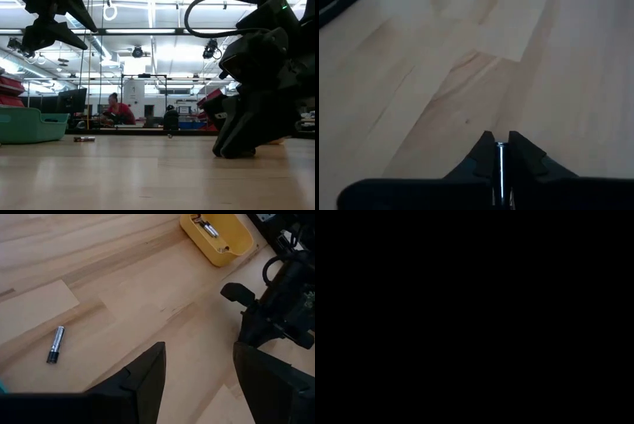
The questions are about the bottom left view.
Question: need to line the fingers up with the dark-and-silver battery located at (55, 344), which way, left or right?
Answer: My answer: left.

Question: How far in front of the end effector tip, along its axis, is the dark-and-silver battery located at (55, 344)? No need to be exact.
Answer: 4 inches from the fingertips.

